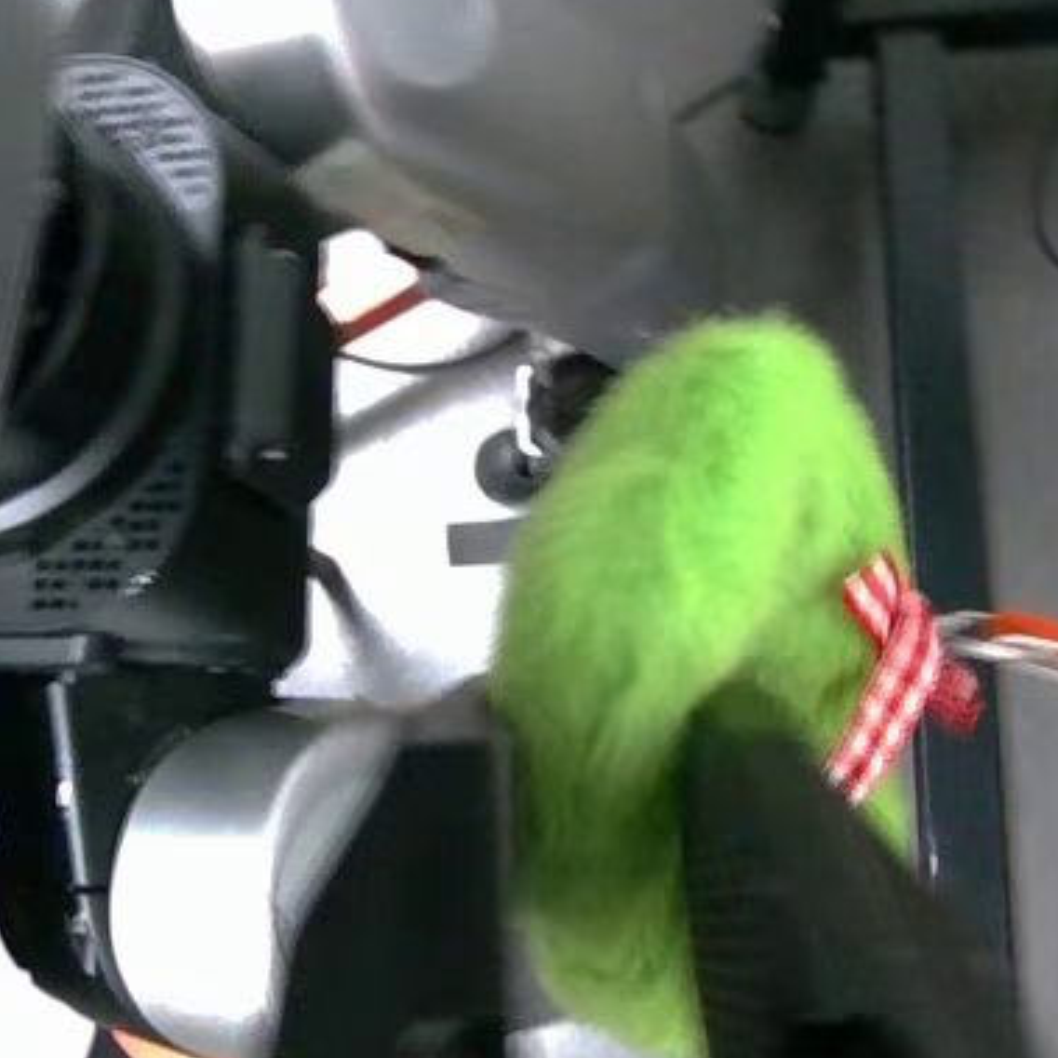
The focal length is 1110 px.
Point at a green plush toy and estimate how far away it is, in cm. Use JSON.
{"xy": [704, 520], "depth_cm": 9.2}
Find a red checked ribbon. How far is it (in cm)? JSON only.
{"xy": [917, 682], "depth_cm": 10.8}
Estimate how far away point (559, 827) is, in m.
0.090
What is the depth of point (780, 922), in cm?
7.0
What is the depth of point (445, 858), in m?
0.074
